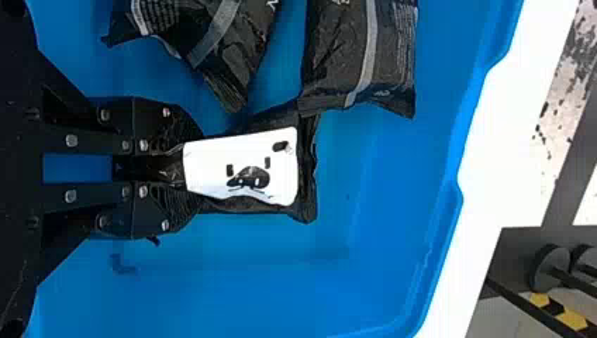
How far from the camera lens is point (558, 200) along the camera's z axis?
1.675m

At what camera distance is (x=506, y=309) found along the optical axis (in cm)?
179.5

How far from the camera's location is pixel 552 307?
5.869ft

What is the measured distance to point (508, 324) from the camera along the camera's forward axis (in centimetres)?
184.3

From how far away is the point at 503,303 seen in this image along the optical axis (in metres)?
1.768

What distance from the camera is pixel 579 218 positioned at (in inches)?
70.91

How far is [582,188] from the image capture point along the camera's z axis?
1.720 m
